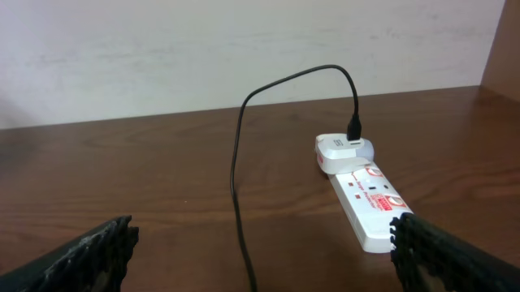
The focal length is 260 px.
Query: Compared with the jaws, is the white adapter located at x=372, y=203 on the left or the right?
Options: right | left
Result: right
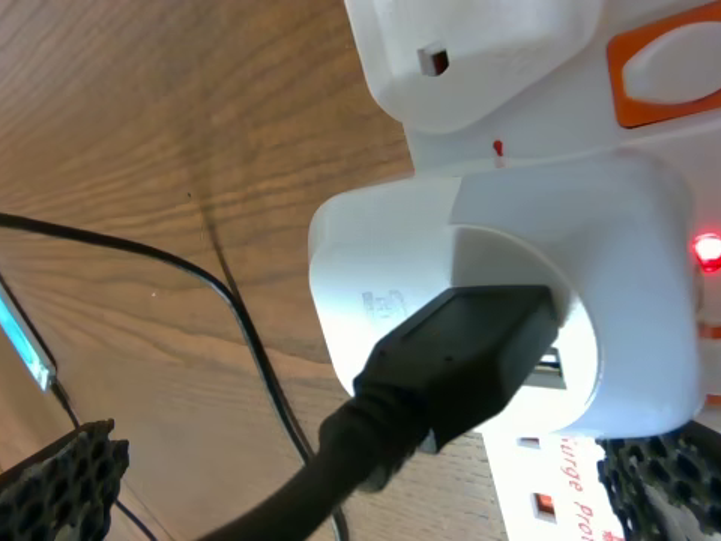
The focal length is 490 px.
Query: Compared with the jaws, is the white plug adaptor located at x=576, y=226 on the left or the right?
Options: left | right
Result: right
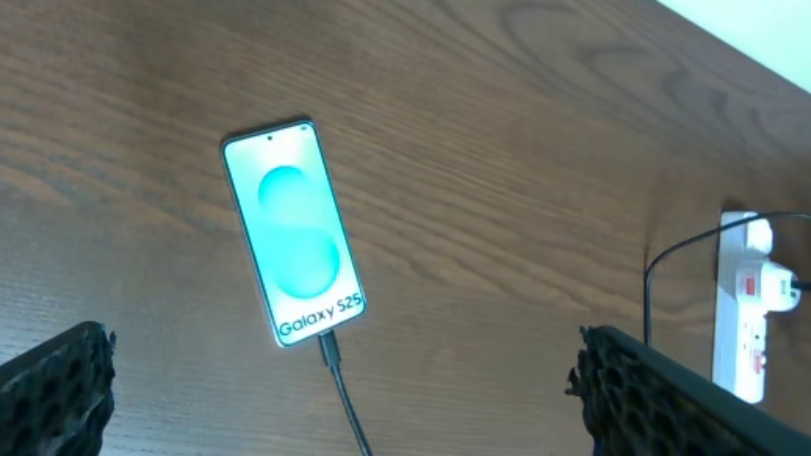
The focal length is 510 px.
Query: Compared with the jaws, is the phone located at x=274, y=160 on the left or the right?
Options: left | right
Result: left
